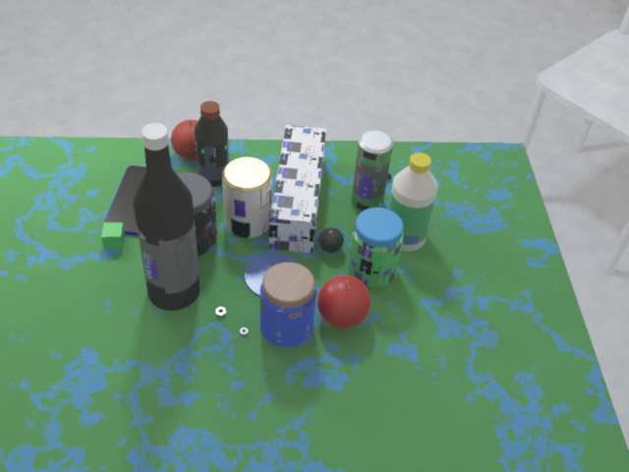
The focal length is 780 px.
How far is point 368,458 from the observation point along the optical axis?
3.244ft

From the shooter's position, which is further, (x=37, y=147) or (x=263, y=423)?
(x=37, y=147)

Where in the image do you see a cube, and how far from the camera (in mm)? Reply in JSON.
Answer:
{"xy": [113, 236], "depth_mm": 1181}

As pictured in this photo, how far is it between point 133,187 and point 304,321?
1.348 ft

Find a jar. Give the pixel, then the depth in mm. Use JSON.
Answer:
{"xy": [375, 247], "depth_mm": 1113}

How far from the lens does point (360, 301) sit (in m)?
1.082

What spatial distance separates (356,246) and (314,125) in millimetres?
1587

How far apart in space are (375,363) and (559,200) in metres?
1.585

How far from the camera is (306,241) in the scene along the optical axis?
3.935 feet

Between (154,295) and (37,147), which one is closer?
(154,295)

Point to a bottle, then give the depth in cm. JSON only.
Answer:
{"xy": [414, 200], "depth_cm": 115.0}

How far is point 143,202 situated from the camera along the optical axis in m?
0.988

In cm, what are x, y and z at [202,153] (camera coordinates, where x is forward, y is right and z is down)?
(125.7, -17.9, -13.1)

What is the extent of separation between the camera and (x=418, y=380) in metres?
1.072

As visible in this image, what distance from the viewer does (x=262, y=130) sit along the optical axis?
8.649 feet

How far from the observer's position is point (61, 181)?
1.296 metres

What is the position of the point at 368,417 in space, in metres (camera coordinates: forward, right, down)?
(1.029, 0.070, 0.238)

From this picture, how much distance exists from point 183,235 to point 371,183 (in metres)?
0.343

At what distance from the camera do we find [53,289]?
1143mm

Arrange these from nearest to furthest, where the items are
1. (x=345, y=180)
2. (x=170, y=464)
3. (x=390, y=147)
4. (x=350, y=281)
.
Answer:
(x=170, y=464) → (x=350, y=281) → (x=390, y=147) → (x=345, y=180)

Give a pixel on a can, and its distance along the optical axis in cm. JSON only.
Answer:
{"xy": [247, 197], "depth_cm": 116.1}
